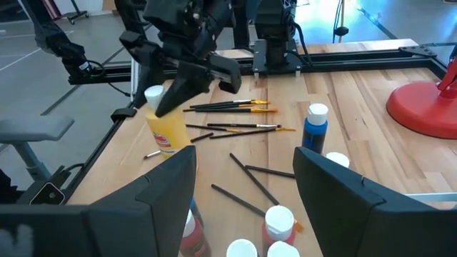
For the blue bottle @ [316, 123] to get to the red bottle @ [194, 243], it must be dragged across the image to the left.
In this photo, the way the white cap @ [280, 220] must go, left or right, to reach the yellow bottle @ [167, 127] is left.
Sliding the white cap @ [280, 220] over to the blue bottle @ [316, 123] would move it in the image in this vertical direction: up.
Vertical direction in the photo, the red bottle @ [194, 243] to the yellow bottle @ [167, 127]: up.
the blue bottle @ [316, 123] is the destination; in depth from the camera, the white cap @ [280, 220] goes farther
